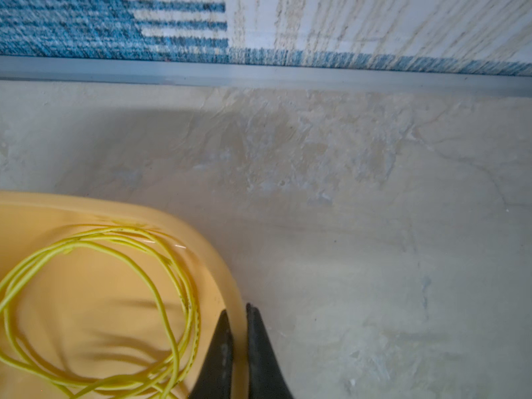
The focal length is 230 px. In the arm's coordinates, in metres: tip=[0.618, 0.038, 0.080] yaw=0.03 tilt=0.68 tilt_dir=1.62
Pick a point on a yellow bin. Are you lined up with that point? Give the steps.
Yellow bin: pixel (88, 320)
Where the gripper would land if it went straight down: (238, 298)
Error right in the picture ≈ -0.088 m
Error up in the picture ≈ -0.008 m
Picture right, in the arm's axes = (cos(yaw), sin(yaw)) = (cos(0.03), sin(0.03)) = (1.000, 0.030)
Picture up, in the arm's axes = (-sin(yaw), cos(yaw)) = (-0.030, 1.000)
Move = error right · picture right + error up · picture up = -0.088 · (1.000, 0.030) + (-0.008) · (-0.030, 1.000) = (-0.088, -0.011) m
Target = tip + move = (0.618, 0.038) + (-0.088, -0.011) = (0.530, 0.027) m
Distance to move = √((-0.088)² + (-0.011)²) = 0.089 m
Lined up (within 0.02 m)? 0.089 ≥ 0.02, so no
